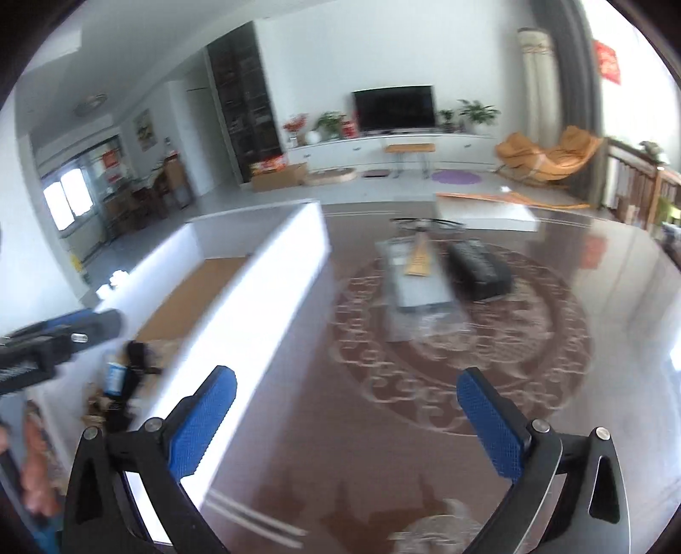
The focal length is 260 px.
The camera sees pixel (274, 160) at a depth of 270.8 centimeters.
The camera sees the black case located at (479, 269) at a depth of 29.3 centimeters.
The camera sees the box wall located at (238, 324) at a depth of 23.5 centimeters.
The camera sees the flat white box located at (485, 209) at a depth of 44.0 centimeters.
